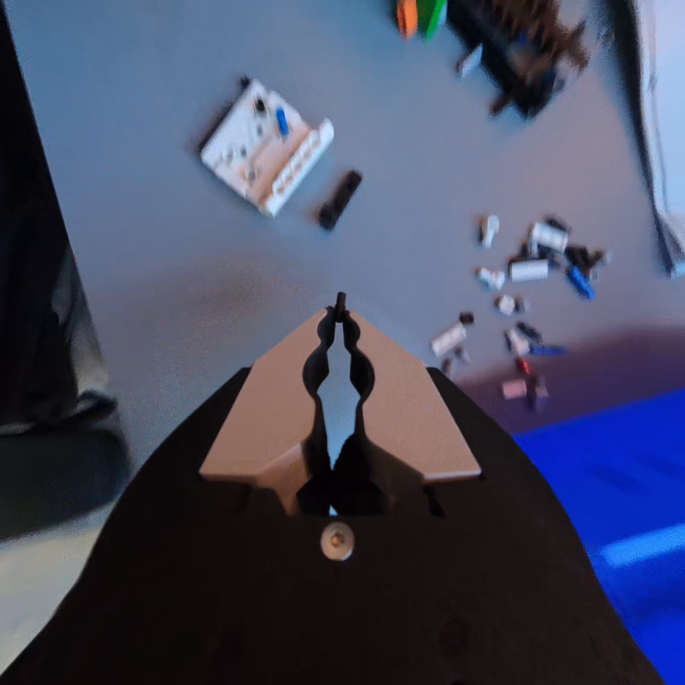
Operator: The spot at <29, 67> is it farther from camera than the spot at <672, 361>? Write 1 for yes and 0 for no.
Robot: 0
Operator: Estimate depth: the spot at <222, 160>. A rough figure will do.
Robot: 17 cm.
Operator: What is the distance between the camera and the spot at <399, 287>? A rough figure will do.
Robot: 19 cm.
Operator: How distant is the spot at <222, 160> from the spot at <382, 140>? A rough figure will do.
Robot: 10 cm.
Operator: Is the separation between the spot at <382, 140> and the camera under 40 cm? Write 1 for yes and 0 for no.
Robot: 1
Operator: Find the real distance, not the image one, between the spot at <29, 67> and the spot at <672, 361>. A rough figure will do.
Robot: 45 cm.
